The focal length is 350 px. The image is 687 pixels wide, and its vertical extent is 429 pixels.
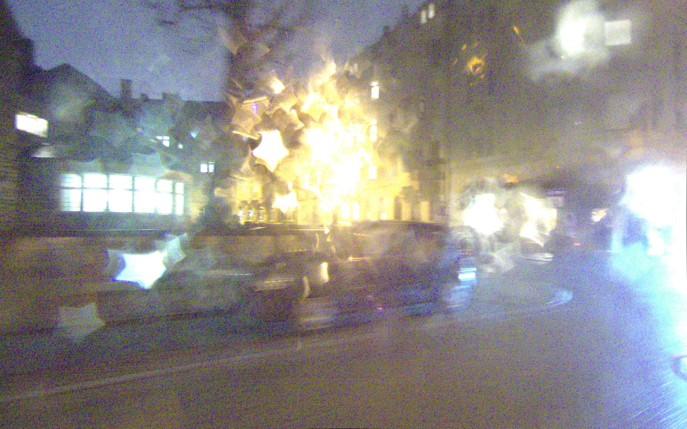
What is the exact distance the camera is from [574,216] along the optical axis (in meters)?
15.5

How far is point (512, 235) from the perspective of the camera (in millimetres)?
20045

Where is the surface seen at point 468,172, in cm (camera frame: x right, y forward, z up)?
(801, 2296, 280)

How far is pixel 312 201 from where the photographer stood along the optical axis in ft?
146

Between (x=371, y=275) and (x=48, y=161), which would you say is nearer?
(x=371, y=275)

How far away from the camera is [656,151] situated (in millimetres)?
15995

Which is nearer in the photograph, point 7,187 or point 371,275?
point 371,275

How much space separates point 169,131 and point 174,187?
116 feet

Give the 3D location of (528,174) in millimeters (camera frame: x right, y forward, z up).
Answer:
(10000, 19310, 2218)

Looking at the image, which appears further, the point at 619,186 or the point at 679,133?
the point at 679,133

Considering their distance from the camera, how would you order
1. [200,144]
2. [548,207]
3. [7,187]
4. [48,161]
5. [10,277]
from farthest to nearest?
[200,144] > [48,161] > [7,187] > [548,207] > [10,277]

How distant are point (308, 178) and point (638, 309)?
132 ft

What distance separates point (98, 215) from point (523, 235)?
26.1 m

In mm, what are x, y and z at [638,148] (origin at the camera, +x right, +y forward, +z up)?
(12855, 15476, 2915)

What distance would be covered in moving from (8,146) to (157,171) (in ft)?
25.1

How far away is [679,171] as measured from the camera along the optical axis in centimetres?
1917

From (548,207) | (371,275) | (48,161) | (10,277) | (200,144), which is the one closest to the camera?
(371,275)

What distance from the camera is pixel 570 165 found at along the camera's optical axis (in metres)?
16.9

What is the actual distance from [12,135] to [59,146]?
176 inches

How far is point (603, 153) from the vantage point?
15583mm

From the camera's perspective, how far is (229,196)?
11.9 meters

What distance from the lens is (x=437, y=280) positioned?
556cm

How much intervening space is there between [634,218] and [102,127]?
38.1 meters
